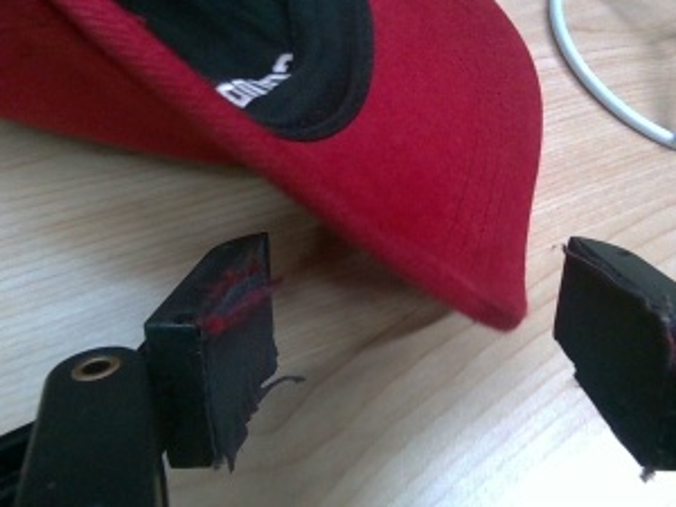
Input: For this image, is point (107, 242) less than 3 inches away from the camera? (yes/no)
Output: no
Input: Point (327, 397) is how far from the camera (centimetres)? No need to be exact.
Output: 15 centimetres, roughly.
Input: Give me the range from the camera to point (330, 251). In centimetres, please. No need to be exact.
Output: 17 centimetres, roughly.
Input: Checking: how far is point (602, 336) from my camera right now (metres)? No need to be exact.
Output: Roughly 0.08 metres from the viewpoint.
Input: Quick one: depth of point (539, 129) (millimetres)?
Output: Close to 195 millimetres.
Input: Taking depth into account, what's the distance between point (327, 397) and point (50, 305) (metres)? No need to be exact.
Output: Roughly 0.09 metres.
